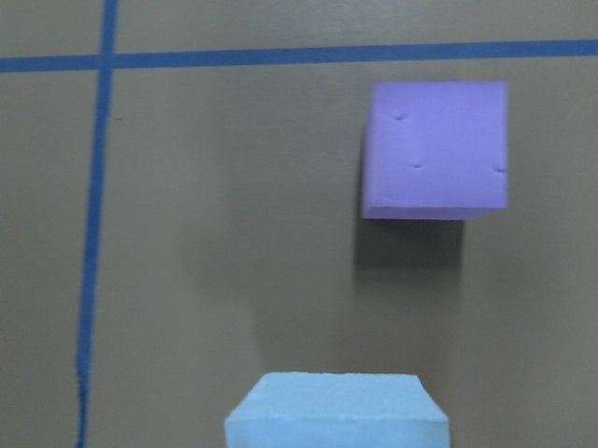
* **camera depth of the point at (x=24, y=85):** 0.28 m
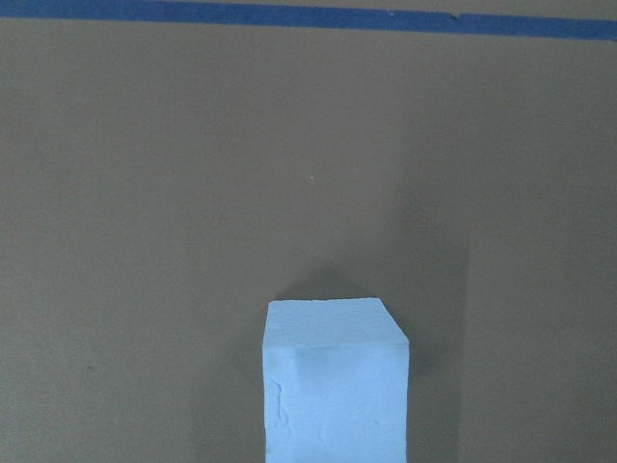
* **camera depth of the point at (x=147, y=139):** 0.19 m
